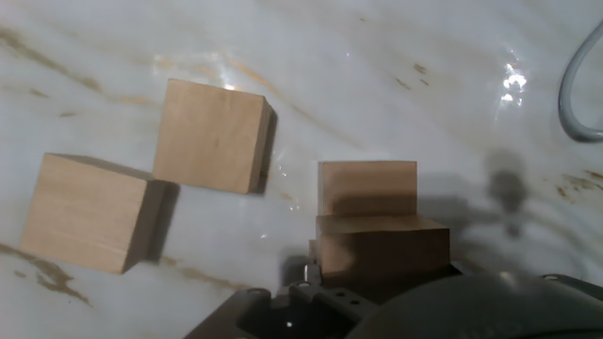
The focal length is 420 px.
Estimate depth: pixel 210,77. 30.8 centimetres
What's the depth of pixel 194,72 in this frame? 30.7 centimetres
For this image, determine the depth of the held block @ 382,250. 18.6 centimetres
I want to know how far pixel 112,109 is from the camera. 30.4 centimetres
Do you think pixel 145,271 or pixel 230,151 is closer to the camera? Pixel 230,151
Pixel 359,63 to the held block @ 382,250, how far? 17.2 centimetres
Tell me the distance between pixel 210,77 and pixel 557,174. 27.0 centimetres
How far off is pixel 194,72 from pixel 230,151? 8.8 centimetres
